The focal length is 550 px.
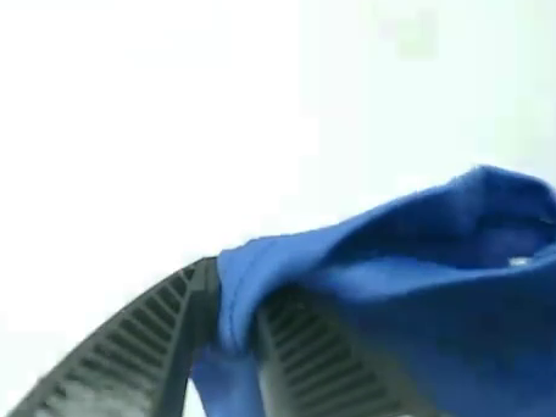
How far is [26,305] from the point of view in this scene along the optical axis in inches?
23.75

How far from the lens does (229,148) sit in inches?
22.27

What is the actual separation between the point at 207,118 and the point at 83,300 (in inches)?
9.62

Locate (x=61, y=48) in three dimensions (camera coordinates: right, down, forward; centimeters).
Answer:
(-21.2, -15.7, 52.5)

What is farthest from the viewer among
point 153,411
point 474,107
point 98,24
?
point 474,107

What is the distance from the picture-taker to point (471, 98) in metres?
0.567

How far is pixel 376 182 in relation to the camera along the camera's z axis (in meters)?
0.588

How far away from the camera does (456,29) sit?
0.545m

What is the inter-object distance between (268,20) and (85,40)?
18.0 centimetres

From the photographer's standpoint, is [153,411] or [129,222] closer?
[153,411]

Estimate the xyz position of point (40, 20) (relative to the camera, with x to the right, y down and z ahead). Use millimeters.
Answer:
(-229, -182, 516)

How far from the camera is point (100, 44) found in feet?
1.727

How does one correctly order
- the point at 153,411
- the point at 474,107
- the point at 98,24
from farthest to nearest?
the point at 474,107, the point at 98,24, the point at 153,411

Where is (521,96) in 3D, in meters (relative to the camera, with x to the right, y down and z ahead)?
(0.249, -0.115, 0.571)

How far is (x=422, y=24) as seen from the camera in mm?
541

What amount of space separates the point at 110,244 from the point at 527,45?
1.561ft

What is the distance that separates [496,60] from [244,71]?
255mm

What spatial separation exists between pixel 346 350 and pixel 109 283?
540mm

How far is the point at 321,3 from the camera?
0.528 meters

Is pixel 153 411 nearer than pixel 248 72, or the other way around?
pixel 153 411

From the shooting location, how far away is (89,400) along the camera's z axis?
0.086 m

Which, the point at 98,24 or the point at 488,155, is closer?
the point at 98,24

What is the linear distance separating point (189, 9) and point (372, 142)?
0.228m
